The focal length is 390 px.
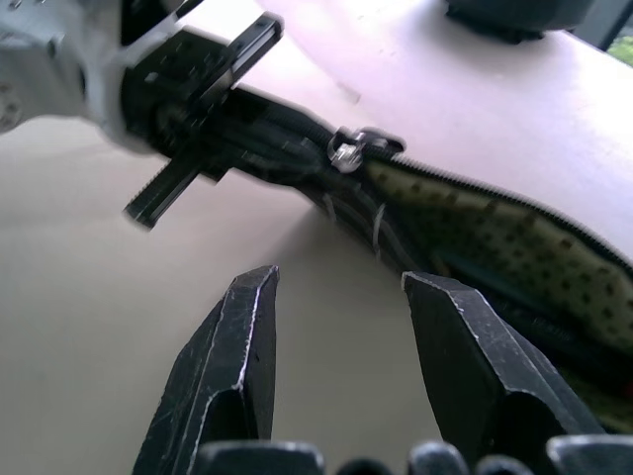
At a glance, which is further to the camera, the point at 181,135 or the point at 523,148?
the point at 523,148

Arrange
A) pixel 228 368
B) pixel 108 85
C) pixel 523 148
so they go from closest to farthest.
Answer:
pixel 228 368 → pixel 108 85 → pixel 523 148

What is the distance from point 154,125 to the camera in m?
0.167

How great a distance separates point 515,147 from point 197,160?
0.900ft

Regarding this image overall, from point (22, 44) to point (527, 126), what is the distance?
1.213 feet

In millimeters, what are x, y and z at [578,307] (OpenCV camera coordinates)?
(119, 31, 173)

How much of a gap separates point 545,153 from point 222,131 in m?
0.285

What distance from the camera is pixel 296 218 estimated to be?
0.798ft

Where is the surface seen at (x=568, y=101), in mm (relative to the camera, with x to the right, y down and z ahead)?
(261, -138, 393)

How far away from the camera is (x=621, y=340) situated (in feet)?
0.542

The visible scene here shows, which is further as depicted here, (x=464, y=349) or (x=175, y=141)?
(x=175, y=141)

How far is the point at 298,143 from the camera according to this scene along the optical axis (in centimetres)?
16.9

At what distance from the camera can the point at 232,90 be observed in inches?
7.02

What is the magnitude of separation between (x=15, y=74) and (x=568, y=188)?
35.5cm

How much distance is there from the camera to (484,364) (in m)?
0.063

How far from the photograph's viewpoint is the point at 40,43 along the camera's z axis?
6.00 inches

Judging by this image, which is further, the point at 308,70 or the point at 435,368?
the point at 308,70

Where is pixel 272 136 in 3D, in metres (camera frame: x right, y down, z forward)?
(-0.017, -0.044, 0.171)

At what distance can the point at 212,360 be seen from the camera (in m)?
0.063

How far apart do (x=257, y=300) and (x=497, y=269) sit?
0.145m

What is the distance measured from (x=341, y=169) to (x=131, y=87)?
0.093 m

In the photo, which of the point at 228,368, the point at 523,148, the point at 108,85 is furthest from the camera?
the point at 523,148

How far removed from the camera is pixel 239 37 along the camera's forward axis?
0.176m
